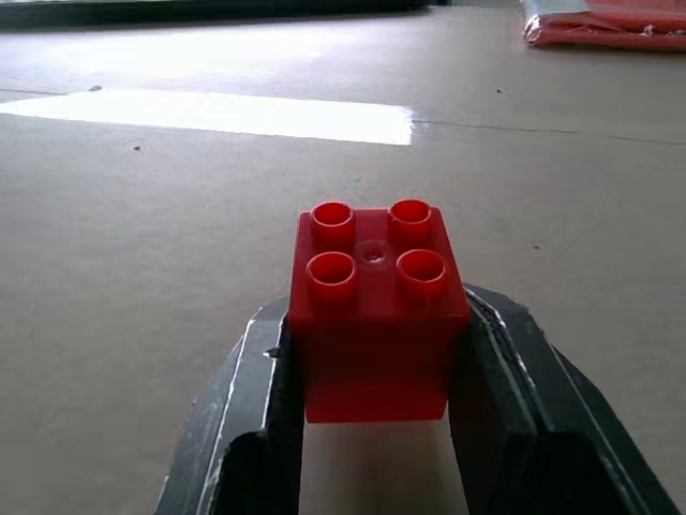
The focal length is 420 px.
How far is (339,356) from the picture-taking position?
77 mm

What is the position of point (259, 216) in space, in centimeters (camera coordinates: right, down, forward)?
(-3.1, -1.6, 17.2)

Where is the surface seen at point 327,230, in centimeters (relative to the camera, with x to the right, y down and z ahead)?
(-0.2, -0.5, 8.1)

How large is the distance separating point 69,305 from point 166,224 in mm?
49

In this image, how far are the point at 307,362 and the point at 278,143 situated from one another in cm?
16.9

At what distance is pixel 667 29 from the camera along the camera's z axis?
12.68 inches

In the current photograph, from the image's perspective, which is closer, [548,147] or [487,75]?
[548,147]

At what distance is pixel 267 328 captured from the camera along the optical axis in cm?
7.3

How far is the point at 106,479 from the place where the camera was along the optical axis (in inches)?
3.61

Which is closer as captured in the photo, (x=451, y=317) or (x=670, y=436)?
(x=451, y=317)

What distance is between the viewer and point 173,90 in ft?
1.005

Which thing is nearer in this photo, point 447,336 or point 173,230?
point 447,336

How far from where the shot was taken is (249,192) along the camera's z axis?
0.187 metres

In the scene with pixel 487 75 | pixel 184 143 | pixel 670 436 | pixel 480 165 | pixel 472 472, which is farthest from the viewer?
pixel 487 75

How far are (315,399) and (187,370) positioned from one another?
1.83 inches

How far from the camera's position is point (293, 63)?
0.345 metres

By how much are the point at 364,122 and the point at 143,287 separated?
15.5 centimetres

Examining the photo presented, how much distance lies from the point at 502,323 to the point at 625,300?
8.2 cm

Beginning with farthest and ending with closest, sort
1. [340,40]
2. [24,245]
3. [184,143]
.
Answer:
[340,40] → [184,143] → [24,245]

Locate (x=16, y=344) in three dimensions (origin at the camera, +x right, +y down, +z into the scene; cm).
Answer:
(-9.4, 2.6, 12.4)

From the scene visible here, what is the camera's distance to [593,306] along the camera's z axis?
0.125 m

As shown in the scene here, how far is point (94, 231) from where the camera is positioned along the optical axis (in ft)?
0.559

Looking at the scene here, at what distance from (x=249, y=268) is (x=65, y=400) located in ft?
0.212
